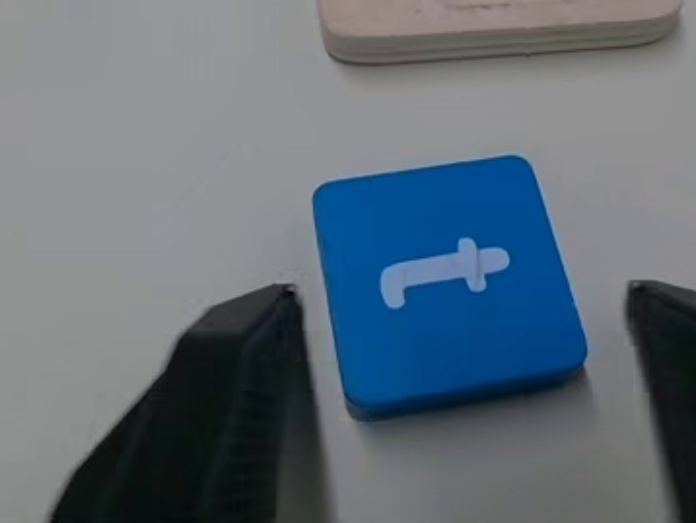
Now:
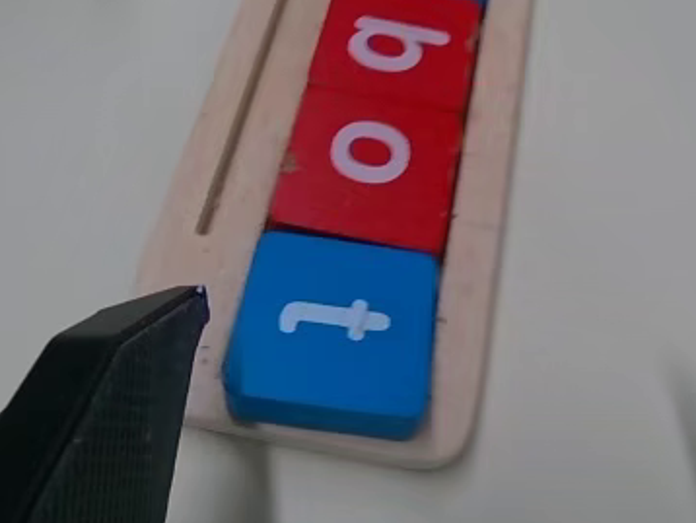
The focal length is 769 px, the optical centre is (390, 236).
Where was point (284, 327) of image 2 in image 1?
moved
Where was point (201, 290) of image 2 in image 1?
on the gripper
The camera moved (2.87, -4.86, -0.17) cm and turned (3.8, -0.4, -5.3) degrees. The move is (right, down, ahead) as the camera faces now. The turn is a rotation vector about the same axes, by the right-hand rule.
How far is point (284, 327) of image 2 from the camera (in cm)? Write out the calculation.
Match in image 1: it moved, so can't triangulate
Depth by eye ~ 12.4 cm
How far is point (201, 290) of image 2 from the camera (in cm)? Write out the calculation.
Match in image 1: it moves with the camera, so can't triangulate
Depth by eye ~ 10.1 cm
